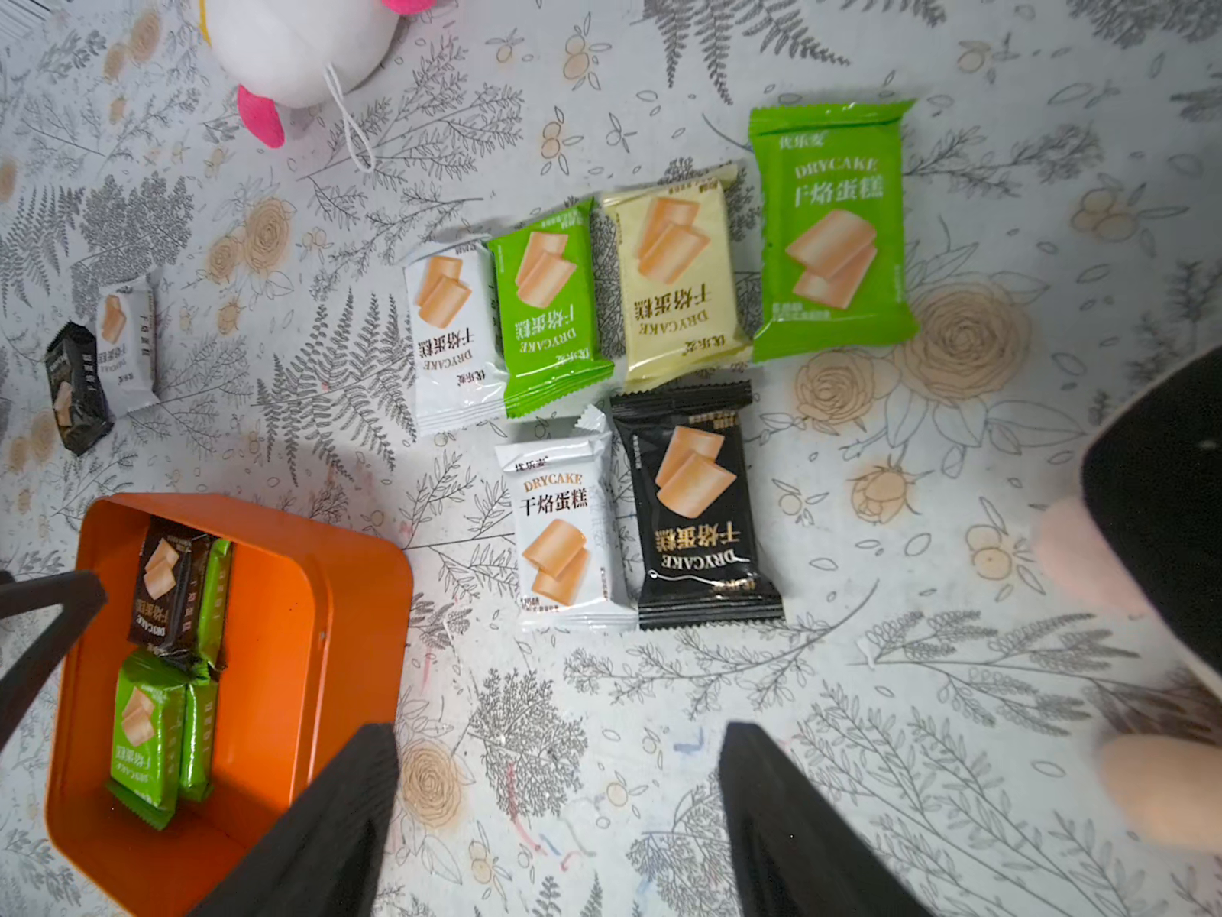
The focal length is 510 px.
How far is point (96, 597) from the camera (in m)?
0.223
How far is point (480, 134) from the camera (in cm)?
26.1
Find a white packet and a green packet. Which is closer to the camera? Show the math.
White packet: at (450, 278), depth ~ 24.4 cm
Green packet: at (827, 150), depth ~ 18.1 cm
Comparison: 18.1 < 24.4
Closer: green packet
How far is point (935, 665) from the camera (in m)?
0.176
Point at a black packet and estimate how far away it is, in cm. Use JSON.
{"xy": [705, 584], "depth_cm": 19.3}
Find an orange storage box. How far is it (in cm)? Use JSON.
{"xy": [318, 581], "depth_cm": 21.6}
